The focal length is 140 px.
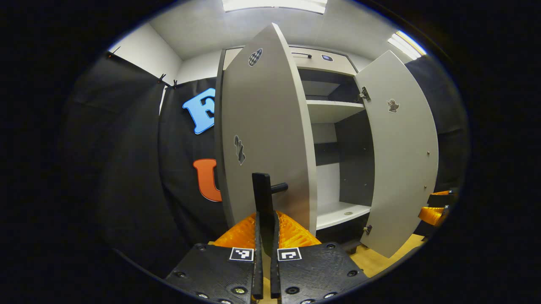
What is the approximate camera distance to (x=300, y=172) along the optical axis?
0.422 feet

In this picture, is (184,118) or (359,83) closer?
(359,83)

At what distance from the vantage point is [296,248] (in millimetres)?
62

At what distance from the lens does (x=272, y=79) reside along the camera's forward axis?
15.4 cm

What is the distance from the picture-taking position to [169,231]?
1.686 feet

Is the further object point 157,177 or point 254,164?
point 157,177

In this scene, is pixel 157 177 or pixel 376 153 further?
pixel 157 177

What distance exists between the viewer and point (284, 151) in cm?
14.6

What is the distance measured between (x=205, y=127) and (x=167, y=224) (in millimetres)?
732

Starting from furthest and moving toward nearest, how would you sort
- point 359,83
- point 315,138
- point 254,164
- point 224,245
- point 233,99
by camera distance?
point 315,138, point 359,83, point 233,99, point 254,164, point 224,245

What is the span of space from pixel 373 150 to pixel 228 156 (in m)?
0.446

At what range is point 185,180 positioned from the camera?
2.231 feet

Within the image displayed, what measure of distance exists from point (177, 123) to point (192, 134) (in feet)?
0.473

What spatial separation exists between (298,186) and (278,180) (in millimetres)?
30

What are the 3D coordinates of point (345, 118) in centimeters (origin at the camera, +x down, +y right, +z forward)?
(-16.7, 31.6, 47.8)

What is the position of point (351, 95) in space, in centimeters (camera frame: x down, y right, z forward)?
(-25.3, 31.1, 39.7)

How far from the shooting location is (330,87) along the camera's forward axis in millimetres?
456

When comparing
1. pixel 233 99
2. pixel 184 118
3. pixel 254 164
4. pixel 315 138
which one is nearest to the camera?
pixel 254 164

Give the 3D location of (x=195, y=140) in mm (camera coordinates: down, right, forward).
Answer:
(-90, -445, 722)

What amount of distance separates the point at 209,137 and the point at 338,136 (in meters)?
0.697

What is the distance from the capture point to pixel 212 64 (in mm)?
1046

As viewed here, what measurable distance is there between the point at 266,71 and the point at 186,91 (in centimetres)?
88.9

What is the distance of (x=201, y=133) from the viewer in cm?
73.6
